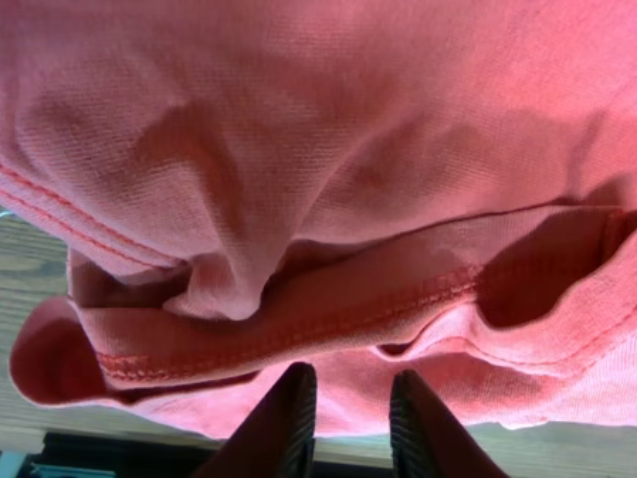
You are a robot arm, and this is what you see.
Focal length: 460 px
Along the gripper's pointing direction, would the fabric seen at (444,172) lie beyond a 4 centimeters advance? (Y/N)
N
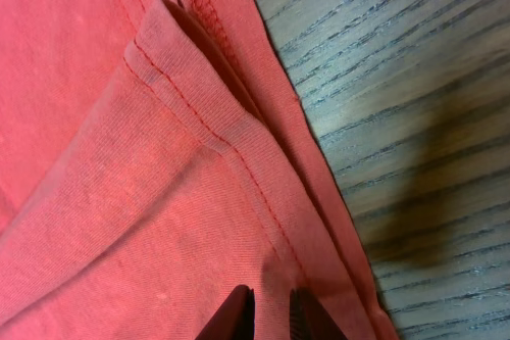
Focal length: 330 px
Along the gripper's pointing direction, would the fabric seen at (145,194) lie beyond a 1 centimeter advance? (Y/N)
Y
